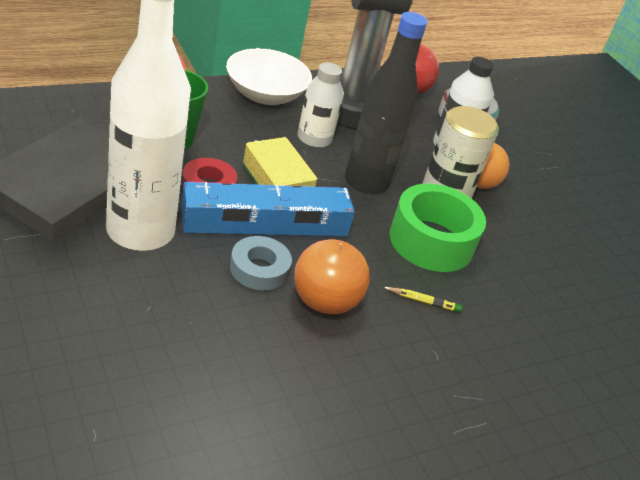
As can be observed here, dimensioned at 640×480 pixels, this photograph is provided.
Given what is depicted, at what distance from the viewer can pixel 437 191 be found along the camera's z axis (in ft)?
3.355

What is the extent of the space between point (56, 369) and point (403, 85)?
19.43 inches

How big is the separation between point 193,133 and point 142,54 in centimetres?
27.8

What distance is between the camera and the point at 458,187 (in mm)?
1047

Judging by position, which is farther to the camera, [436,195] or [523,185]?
[523,185]

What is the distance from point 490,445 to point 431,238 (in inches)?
9.82

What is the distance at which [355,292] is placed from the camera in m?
0.863

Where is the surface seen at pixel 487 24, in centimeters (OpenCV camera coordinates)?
(59.0, -76.0, 296.9)

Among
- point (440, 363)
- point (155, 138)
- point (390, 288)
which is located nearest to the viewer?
point (155, 138)

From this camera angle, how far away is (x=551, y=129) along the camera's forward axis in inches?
50.49

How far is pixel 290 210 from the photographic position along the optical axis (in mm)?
957

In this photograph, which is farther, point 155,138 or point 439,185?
point 439,185

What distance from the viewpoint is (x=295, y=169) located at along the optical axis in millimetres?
1018

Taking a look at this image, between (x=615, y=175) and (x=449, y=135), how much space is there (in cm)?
34.3

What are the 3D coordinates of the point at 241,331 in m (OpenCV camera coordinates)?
(-0.080, 0.093, 0.858)

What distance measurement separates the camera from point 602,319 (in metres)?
0.980

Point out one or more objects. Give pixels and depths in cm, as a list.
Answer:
- box [265, 209]: 94.9 cm

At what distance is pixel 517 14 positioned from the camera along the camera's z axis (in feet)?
10.114
